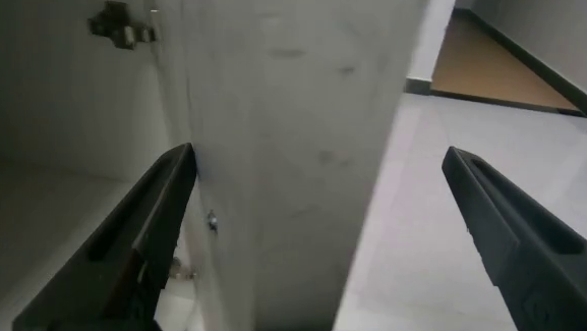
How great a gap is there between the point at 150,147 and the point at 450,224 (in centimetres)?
88.3

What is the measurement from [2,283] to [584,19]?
2.447 meters

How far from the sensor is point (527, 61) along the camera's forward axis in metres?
2.052

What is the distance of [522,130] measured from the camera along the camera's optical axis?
57.44 inches

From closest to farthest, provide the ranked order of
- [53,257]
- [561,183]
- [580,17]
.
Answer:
[53,257]
[561,183]
[580,17]

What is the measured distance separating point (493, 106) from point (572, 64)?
1.823 feet

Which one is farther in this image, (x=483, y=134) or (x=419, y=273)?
(x=483, y=134)

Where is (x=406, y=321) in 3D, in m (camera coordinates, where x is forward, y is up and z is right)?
(0.744, -0.358, 0.259)

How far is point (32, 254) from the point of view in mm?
397

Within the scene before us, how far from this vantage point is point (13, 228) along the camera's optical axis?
0.421 meters

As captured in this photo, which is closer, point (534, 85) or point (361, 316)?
point (361, 316)

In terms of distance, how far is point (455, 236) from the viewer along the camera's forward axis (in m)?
0.949

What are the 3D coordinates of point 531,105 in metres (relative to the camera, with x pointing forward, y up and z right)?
(1.650, 0.303, 1.202)

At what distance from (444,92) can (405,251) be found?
1044 millimetres

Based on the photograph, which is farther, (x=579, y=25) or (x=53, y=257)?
(x=579, y=25)

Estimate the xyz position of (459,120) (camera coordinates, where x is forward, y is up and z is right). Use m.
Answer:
(1.488, 0.202, 0.749)

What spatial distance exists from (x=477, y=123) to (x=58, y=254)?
157.3cm

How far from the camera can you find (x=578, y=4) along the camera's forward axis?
5.763 feet

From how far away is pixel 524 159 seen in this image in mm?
1271

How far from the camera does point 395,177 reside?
1134 millimetres

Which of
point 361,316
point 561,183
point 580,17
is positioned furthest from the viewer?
point 580,17

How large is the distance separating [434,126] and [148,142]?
4.216 feet

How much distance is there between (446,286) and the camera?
0.818 metres
